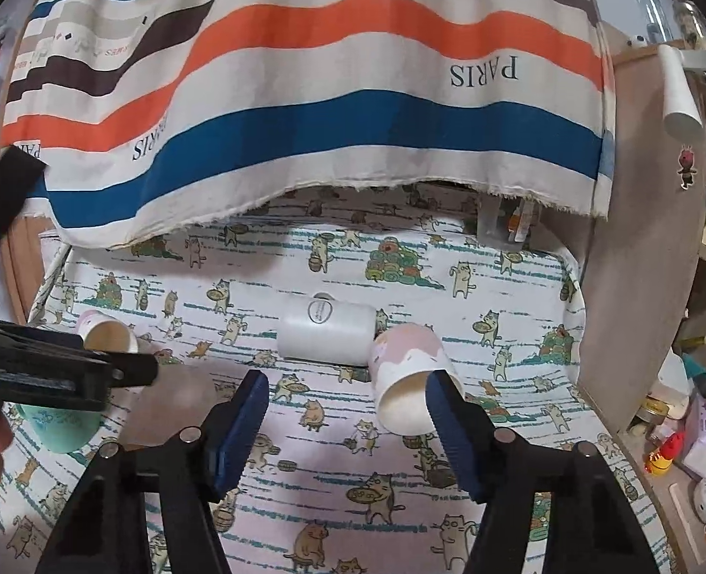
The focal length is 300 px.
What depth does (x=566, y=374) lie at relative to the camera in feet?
1.20

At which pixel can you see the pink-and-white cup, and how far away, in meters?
[407, 372], 0.240 meters

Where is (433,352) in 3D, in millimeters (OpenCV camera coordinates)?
(73, 58, 261)

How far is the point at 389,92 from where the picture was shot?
0.908ft

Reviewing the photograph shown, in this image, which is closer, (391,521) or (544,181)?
(391,521)

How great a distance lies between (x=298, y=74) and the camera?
0.950ft

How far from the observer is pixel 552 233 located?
42.6 cm

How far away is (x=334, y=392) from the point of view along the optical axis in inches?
12.70

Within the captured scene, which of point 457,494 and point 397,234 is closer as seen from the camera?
point 457,494

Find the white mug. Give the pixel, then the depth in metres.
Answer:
(326, 333), 0.337 metres

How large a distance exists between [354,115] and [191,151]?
18.2 cm

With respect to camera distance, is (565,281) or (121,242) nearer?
(121,242)

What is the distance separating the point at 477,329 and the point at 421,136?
27.0 centimetres

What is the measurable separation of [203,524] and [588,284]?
50.5 centimetres

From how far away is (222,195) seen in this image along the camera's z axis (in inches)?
11.46

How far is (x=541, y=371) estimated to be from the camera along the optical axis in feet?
1.28

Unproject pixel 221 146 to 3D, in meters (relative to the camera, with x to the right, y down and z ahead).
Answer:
(-0.137, -0.149, 0.273)

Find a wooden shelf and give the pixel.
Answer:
[643,258]

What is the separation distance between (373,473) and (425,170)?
13.80 inches

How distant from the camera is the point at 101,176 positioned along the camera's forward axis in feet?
1.13
